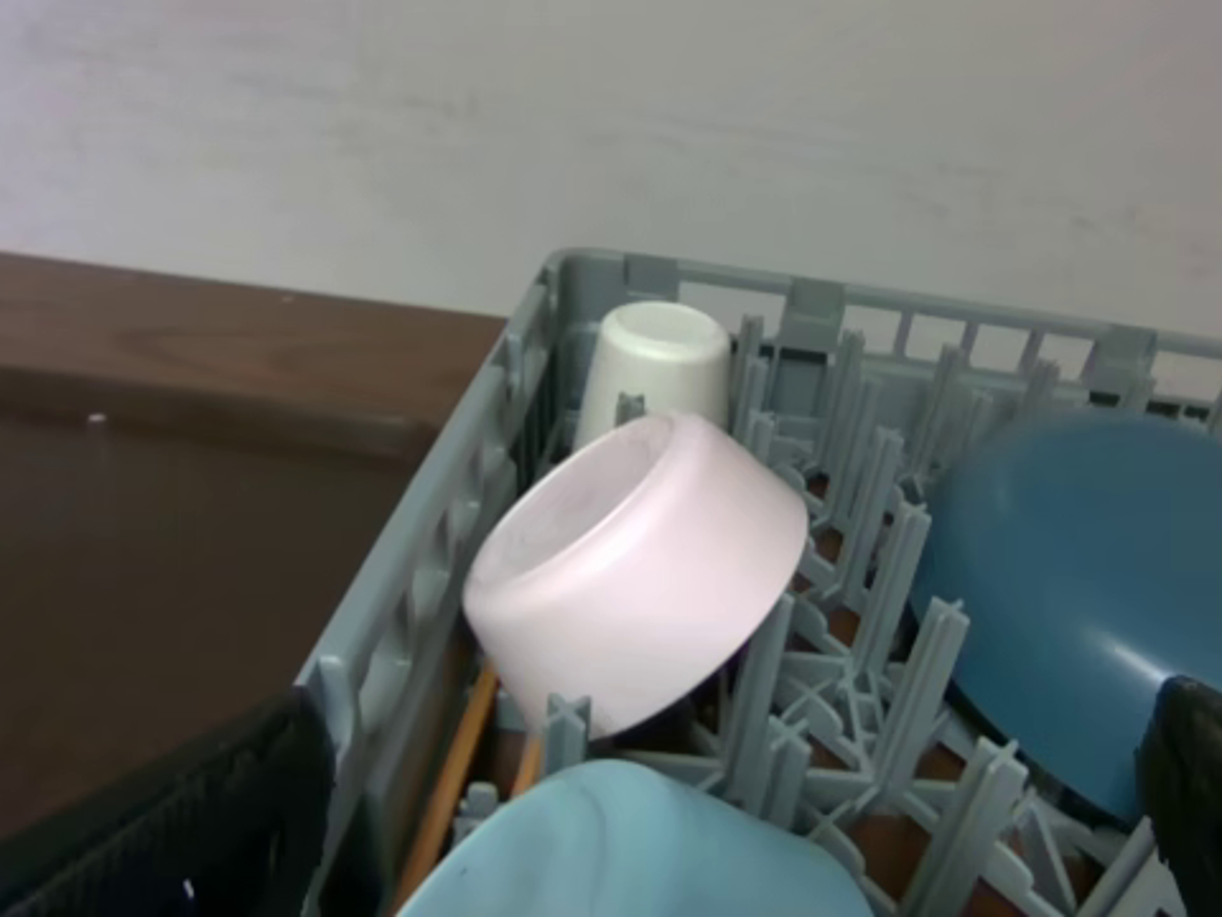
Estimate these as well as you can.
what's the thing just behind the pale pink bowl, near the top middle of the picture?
it's a white cup turned upside down.
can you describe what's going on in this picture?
a grey plastic dish rack with upright prongs holds a pale pink bowl, a big blue bowl, an upside-down white cup and a rounded light blue item. some thin wooden sticks are down by its left side. there's a dark brown wooden surface to the left and a pale wall behind.
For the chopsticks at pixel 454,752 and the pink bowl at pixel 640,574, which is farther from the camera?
The chopsticks
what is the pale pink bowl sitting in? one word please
rack
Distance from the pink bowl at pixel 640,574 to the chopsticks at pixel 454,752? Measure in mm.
About 94 millimetres
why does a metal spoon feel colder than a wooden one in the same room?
metal conducts heat away from your hand faster than wood does, so it feels colder even at the same temperature.
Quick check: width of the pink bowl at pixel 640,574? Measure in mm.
About 103 millimetres
